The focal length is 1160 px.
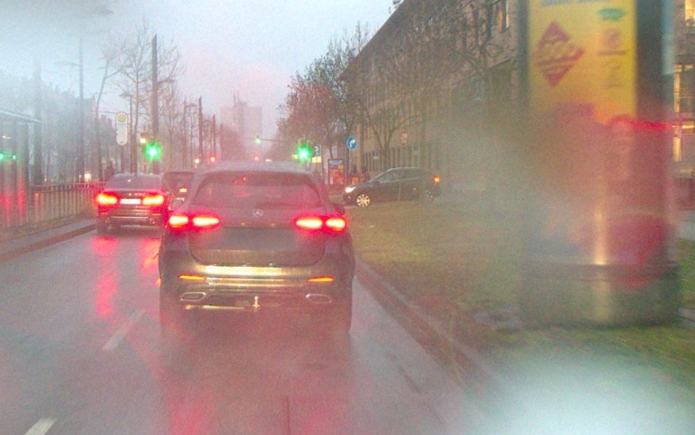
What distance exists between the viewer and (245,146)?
10.3 metres

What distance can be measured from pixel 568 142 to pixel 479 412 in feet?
12.9

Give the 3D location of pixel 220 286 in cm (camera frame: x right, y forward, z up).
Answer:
(-112, 1023, -58)

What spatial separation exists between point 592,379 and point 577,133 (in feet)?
12.3

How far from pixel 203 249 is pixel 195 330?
685 mm

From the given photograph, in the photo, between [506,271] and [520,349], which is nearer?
[520,349]

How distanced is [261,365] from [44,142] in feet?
70.0

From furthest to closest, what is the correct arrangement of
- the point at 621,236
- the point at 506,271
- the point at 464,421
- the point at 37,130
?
the point at 37,130 > the point at 506,271 > the point at 621,236 > the point at 464,421

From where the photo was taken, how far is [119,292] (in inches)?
396

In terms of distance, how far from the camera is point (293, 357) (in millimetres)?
10193

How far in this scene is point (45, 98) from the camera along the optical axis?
29.9 m

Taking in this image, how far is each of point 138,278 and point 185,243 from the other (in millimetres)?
508

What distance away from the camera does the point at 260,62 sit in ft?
33.6

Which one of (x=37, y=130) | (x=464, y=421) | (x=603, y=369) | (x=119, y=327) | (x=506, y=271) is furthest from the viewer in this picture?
(x=37, y=130)

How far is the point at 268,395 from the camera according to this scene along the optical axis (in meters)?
10.2

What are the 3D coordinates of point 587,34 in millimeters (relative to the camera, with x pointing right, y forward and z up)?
(2213, 10845, 1612)

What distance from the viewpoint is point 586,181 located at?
430 inches

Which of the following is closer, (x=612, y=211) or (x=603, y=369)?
(x=603, y=369)

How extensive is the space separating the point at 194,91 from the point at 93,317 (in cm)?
206

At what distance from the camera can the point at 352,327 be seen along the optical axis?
10.3 metres

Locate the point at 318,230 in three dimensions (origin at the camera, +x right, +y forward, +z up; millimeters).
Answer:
(-262, 10349, -107)

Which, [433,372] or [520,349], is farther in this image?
[433,372]

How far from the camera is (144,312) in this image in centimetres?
1002
